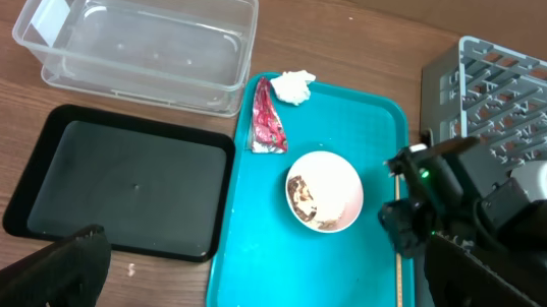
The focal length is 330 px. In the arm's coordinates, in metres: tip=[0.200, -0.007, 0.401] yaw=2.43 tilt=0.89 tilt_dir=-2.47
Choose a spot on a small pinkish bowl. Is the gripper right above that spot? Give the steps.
Small pinkish bowl: pixel (321, 166)
Going straight down, the gripper lands at: (204, 263)
Error right in the picture ≈ 0.169 m
Error up in the picture ≈ 0.143 m
Picture right, in the arm's axes = (cos(yaw), sin(yaw)) = (cos(2.43), sin(2.43)) = (-0.757, 0.653)
Picture up, in the arm's axes = (-sin(yaw), cos(yaw)) = (-0.653, -0.757)
Move = error right · picture right + error up · picture up = 0.169 · (-0.757, 0.653) + 0.143 · (-0.653, -0.757) = (-0.221, 0.002) m
New position = tip + move = (0.200, -0.007) + (-0.221, 0.002) = (-0.021, -0.005) m
Length of the move = √((-0.221)² + 0.002²) = 0.221 m
Lined up (within 0.02 m)? 0.221 ≥ 0.02, so no
